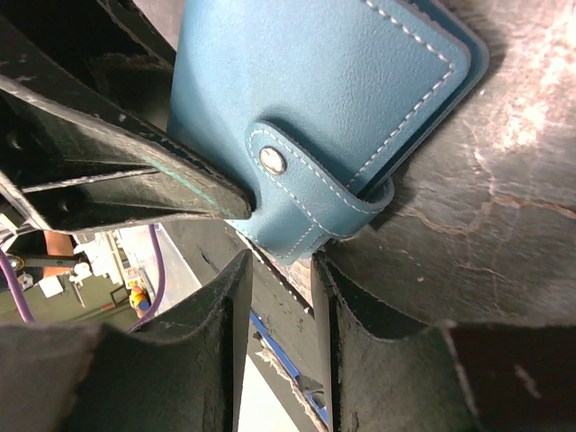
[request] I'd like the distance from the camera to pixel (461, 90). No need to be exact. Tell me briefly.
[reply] Along the camera's viewing axis, pixel (461, 90) is 7 centimeters out.
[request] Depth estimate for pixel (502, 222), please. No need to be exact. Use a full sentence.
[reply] From where the picture was taken, pixel (502, 222) is about 8 centimeters away.
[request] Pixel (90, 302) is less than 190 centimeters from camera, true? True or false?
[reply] False
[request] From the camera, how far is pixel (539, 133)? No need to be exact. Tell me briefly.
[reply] Judging by eye, pixel (539, 133) is 7 centimeters from the camera.
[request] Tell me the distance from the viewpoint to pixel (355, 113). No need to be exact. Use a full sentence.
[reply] The distance from the camera to pixel (355, 113) comes out to 9 centimeters.
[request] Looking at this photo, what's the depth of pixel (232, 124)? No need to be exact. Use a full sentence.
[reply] From where the picture was taken, pixel (232, 124) is about 11 centimeters away.
